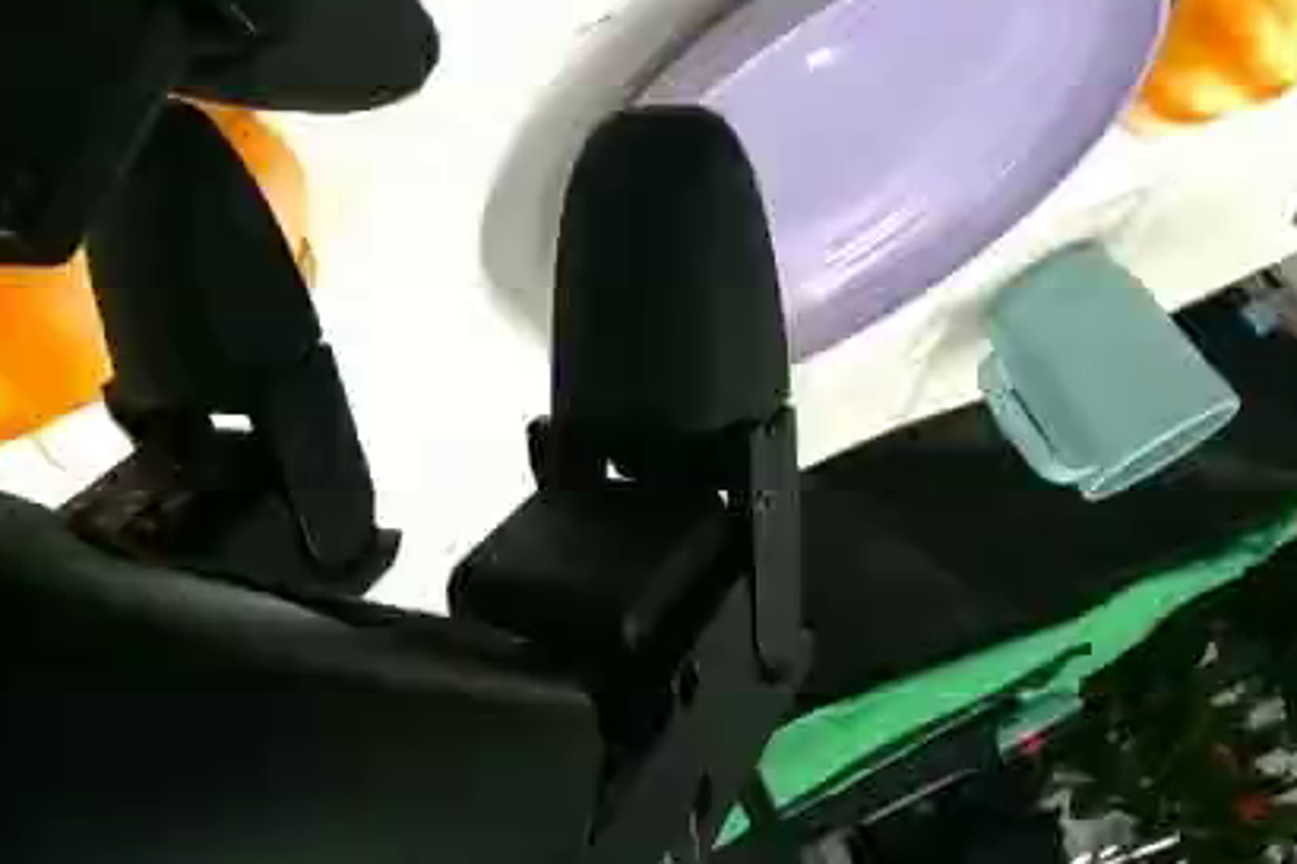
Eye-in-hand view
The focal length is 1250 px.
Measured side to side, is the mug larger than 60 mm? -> Yep
